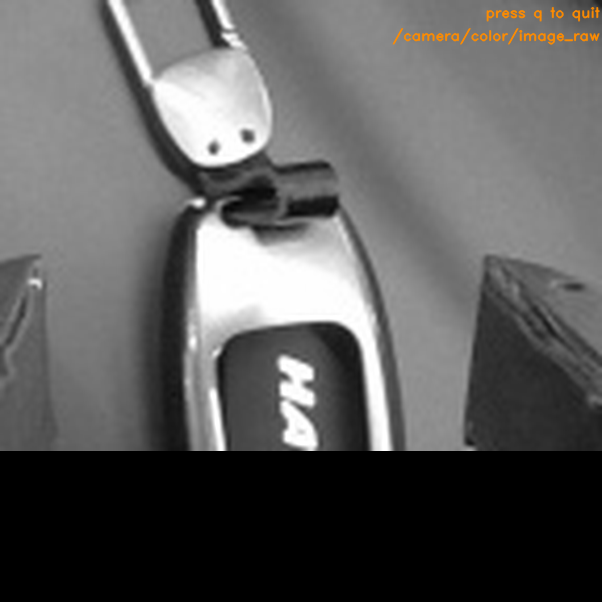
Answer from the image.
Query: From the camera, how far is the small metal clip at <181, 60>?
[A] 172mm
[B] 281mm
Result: [A]
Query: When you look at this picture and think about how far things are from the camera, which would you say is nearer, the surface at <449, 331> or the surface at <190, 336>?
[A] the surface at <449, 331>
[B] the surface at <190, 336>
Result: [B]
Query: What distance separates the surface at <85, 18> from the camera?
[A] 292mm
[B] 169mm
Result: [B]
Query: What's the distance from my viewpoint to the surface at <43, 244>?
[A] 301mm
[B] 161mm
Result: [B]
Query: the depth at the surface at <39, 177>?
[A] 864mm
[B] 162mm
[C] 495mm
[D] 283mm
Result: [B]
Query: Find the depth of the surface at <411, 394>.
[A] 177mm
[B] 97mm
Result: [A]
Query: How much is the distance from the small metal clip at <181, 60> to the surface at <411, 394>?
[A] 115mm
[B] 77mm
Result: [B]
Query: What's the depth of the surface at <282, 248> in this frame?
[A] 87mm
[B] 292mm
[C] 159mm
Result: [C]
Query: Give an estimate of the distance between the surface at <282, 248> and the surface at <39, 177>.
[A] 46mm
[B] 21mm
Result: [A]
